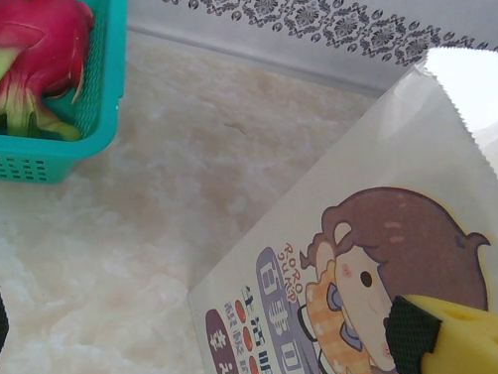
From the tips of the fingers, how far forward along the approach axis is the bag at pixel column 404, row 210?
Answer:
3.9 centimeters
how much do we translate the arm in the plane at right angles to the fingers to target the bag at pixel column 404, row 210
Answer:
right 6.8 centimeters, up 0.4 centimeters
